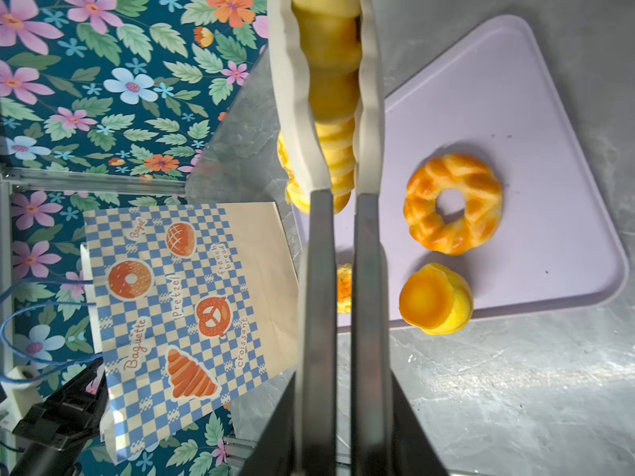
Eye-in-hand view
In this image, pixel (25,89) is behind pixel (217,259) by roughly twelve centimetres.
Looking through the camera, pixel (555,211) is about twenty-two centimetres away.
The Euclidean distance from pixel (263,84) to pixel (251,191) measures twenty-one centimetres.
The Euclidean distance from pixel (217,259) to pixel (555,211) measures forty-two centimetres.
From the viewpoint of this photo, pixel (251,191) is sixty-one centimetres away.
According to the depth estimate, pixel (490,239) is twenty-five centimetres from the camera.
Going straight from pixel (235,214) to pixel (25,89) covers forty-six centimetres.
